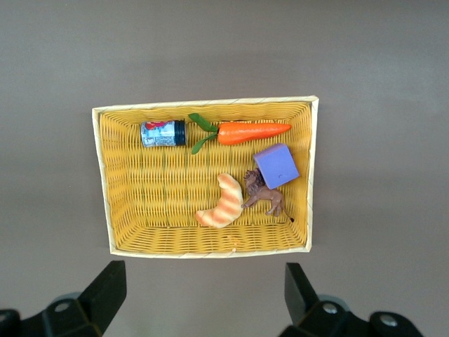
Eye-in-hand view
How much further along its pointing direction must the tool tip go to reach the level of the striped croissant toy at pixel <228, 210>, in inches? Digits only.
14.2
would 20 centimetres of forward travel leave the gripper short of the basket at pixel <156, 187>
Yes
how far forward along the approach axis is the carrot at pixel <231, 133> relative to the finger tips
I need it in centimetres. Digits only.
34.8
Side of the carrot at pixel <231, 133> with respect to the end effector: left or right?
right
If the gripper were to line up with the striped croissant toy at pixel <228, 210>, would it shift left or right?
right
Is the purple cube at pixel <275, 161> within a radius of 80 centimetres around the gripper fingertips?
Yes
